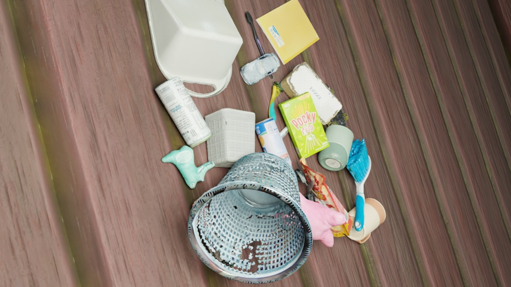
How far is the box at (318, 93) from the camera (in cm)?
119.9
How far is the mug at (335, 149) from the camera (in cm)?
123.0
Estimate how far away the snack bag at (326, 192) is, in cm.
110.6
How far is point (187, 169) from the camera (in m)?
0.911
